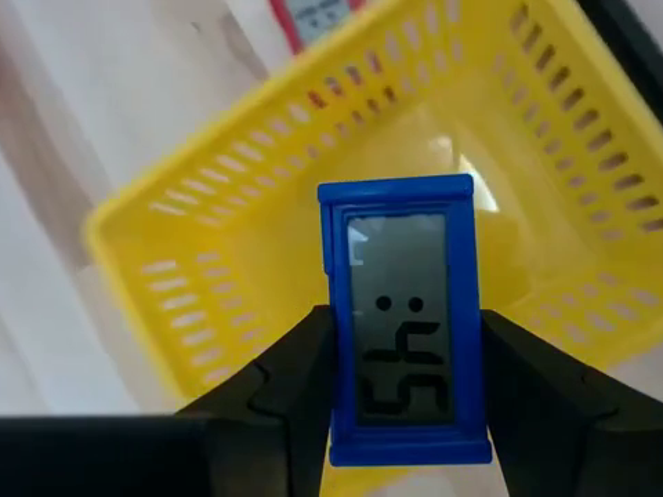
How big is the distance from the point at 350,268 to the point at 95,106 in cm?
17.9

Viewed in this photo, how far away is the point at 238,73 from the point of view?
0.644 feet

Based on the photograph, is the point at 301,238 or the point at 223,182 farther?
the point at 301,238

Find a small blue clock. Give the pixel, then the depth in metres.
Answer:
(402, 318), 0.095 metres

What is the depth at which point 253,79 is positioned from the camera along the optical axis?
194mm

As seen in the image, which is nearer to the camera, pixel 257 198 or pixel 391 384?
pixel 391 384

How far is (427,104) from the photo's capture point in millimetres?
170

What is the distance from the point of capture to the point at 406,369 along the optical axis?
0.310ft

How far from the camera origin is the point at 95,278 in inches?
8.56

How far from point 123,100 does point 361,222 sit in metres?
0.166

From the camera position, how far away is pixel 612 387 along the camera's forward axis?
6.5 cm

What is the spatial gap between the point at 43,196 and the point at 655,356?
0.895ft

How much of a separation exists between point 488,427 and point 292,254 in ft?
0.369

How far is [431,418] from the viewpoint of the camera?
0.306ft

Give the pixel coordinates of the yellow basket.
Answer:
[475, 207]

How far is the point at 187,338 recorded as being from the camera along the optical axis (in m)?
0.152

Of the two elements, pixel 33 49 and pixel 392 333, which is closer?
pixel 392 333

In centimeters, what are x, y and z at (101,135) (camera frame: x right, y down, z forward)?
(-10.7, -5.2, 21.6)

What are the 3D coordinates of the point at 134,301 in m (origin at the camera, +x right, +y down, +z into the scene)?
(-0.061, 0.017, 0.144)
